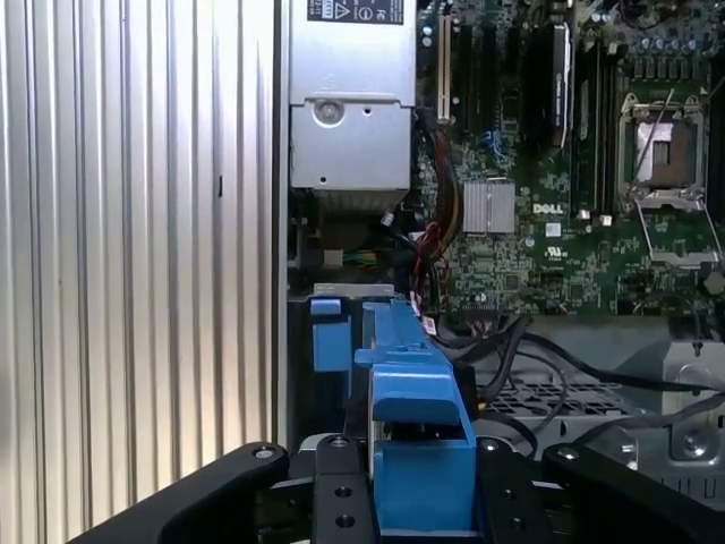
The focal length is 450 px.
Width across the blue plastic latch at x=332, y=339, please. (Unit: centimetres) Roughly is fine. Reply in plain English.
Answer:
Approximately 2 cm.
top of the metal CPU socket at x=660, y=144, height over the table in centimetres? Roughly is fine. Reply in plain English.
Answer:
It reaches 3 cm.
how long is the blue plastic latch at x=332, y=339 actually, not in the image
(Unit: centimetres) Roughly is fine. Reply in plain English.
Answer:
I'd say 4 cm.
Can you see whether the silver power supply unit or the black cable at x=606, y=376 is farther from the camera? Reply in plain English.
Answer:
The black cable is further.
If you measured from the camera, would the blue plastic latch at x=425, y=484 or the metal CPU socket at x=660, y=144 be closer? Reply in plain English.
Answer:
It looks like the blue plastic latch is nearer.
